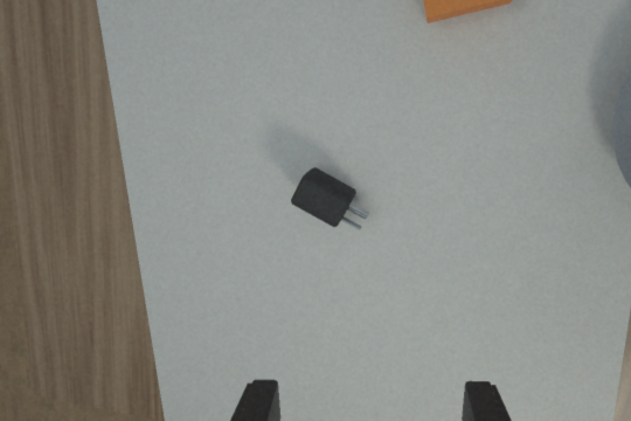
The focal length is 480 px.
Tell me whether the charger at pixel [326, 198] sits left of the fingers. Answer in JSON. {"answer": true}
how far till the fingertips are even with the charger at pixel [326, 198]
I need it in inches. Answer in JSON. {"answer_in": 8.7}
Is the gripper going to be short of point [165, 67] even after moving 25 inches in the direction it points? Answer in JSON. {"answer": false}
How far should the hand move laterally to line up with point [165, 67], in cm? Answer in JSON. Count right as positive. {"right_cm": -15.8}
